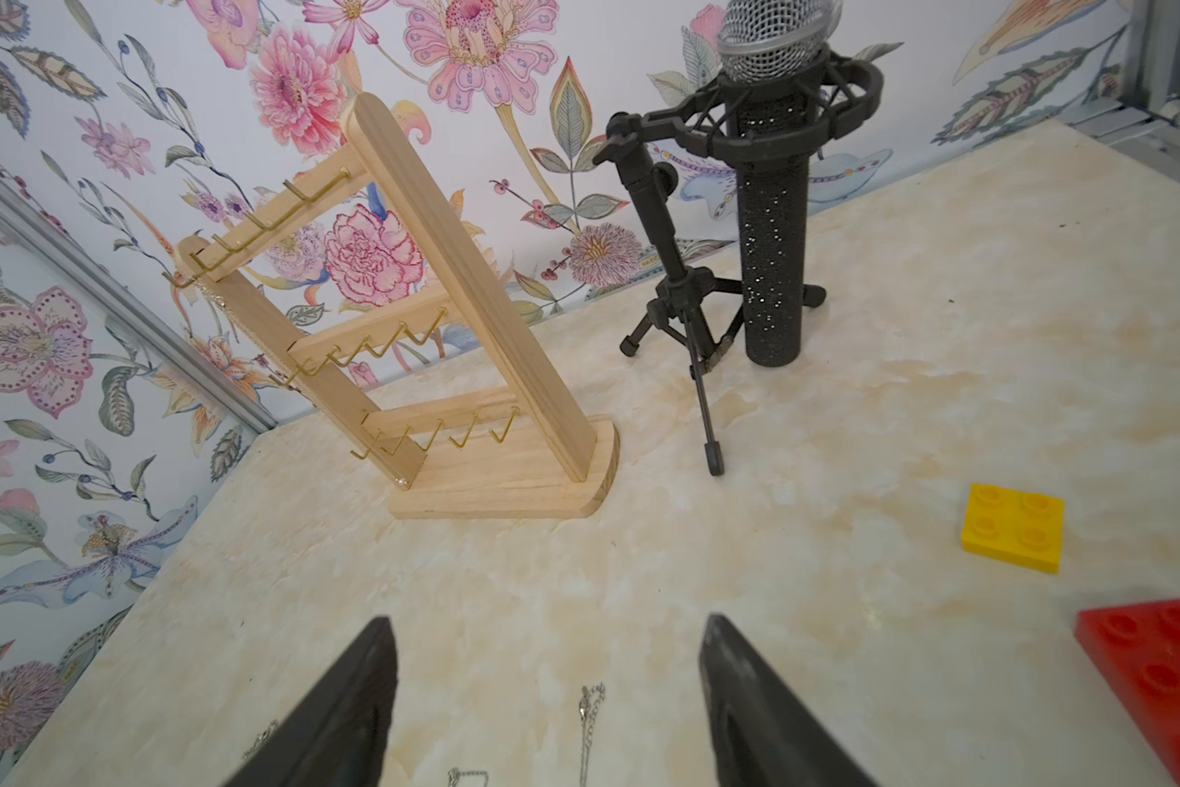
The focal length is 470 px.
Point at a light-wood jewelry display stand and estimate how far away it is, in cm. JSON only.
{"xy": [536, 471], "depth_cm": 40.7}
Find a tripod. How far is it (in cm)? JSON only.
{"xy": [649, 180], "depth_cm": 29.2}
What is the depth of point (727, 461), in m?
0.33
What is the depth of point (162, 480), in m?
0.77
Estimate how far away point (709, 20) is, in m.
0.41
